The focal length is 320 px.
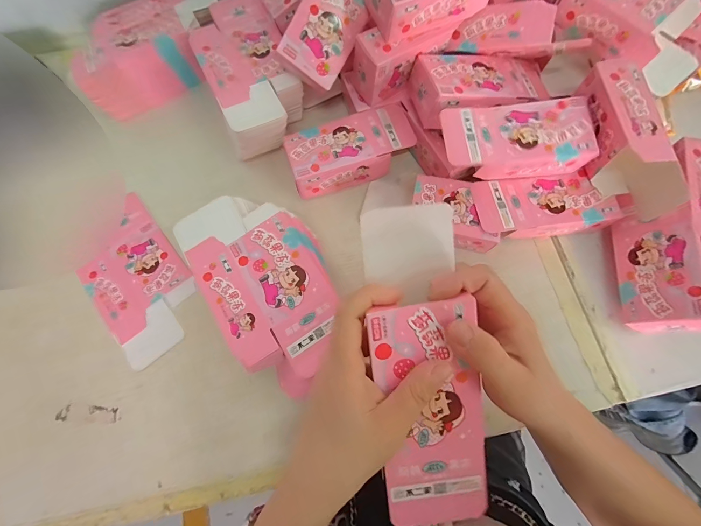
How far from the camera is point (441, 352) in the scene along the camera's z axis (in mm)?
211

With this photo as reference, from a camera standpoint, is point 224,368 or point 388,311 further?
point 224,368

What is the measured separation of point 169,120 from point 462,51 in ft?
1.383

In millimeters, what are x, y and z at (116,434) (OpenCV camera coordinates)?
(-260, 189, 366)

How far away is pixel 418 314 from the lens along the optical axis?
0.671 ft

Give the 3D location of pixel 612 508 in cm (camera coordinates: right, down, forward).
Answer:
(20.3, 19.0, 25.3)

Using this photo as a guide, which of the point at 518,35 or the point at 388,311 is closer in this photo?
the point at 388,311

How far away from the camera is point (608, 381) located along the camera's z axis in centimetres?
35.8

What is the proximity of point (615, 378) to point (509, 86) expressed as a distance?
1.165 ft

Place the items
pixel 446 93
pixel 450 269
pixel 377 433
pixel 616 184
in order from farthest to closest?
pixel 616 184
pixel 446 93
pixel 450 269
pixel 377 433

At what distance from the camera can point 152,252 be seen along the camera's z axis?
42.5 centimetres

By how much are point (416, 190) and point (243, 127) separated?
223 millimetres

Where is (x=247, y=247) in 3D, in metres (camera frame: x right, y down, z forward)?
(-0.109, -0.016, 0.346)

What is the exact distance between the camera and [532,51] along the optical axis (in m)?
0.377

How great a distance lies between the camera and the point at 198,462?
0.356 meters

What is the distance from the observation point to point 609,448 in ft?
0.798

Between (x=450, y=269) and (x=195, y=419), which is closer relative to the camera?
(x=450, y=269)

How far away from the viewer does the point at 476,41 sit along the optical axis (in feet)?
1.250

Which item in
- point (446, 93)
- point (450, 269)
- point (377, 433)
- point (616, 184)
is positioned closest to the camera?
point (377, 433)

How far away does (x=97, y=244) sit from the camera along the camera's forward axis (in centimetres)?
43.0

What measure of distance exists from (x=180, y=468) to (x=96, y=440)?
10.0cm

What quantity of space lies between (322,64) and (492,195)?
25.2cm

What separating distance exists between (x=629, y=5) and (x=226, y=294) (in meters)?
0.532
